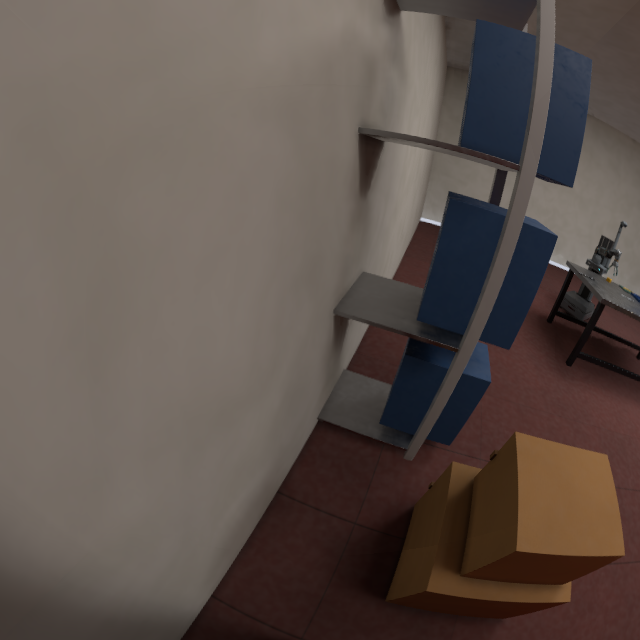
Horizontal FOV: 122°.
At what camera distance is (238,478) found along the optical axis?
0.77 meters

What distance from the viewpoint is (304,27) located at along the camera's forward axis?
37.6 centimetres

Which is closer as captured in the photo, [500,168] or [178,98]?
[178,98]

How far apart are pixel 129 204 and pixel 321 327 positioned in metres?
0.90

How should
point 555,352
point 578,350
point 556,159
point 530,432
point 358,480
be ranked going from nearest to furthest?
point 556,159 < point 358,480 < point 530,432 < point 578,350 < point 555,352

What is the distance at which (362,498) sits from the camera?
1.26m

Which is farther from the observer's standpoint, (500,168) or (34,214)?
(500,168)

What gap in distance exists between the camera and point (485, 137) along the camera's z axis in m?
0.74

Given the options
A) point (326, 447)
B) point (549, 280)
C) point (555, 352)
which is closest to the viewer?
point (326, 447)

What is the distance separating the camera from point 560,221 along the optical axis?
16.891ft

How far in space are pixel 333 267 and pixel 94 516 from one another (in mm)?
962

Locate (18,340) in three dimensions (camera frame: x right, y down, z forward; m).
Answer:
(-0.272, 0.019, 0.173)

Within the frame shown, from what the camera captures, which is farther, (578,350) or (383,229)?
(578,350)

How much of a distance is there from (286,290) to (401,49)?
135.5 cm

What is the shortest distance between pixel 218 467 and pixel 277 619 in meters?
0.82

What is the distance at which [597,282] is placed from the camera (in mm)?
2178

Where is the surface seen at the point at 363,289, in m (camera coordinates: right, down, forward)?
(0.203, -0.142, 1.387)

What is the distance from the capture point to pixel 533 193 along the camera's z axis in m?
5.17

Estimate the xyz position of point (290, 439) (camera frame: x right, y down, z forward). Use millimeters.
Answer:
(-124, 504, 1194)

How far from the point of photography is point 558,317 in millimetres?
3136

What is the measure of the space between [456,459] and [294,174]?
1640 mm

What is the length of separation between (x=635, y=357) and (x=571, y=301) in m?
1.38

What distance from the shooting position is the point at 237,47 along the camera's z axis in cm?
28.2
